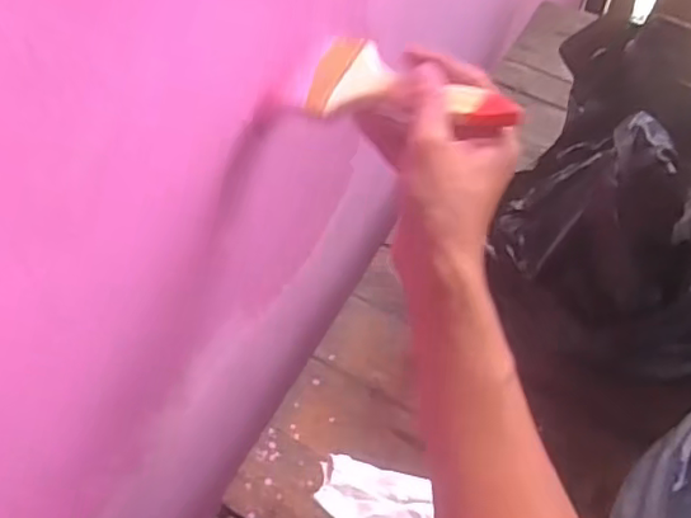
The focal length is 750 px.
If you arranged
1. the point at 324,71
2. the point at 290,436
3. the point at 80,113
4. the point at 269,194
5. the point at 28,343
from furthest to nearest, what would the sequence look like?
the point at 290,436 > the point at 269,194 > the point at 324,71 > the point at 28,343 > the point at 80,113

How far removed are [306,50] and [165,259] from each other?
0.533ft

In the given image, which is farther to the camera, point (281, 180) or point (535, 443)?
point (281, 180)

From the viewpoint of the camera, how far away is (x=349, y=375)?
0.63 m

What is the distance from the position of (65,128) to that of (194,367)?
0.940 ft

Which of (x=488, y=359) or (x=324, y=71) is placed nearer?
(x=488, y=359)

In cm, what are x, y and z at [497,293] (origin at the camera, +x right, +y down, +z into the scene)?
(11.0, 2.5, 54.9)

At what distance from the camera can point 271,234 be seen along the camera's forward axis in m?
0.59

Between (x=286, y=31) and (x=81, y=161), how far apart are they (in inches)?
6.62

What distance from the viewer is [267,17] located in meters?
0.43

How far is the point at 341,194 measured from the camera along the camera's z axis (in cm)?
67.3

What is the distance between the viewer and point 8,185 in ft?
1.02

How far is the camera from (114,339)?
0.45 m

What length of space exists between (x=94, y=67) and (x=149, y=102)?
45mm

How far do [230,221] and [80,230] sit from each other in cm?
15.4

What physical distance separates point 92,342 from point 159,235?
0.07 metres

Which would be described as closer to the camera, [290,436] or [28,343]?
[28,343]

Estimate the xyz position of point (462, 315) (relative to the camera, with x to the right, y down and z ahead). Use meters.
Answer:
(0.057, 0.028, 0.367)

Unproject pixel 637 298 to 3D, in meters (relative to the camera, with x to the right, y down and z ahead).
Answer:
(0.190, 0.026, 0.498)

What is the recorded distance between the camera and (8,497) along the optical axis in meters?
0.44

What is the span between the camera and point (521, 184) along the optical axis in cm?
62.5

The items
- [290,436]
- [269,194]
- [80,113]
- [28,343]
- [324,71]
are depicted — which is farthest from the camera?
[290,436]

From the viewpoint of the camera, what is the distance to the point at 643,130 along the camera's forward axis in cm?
47.0
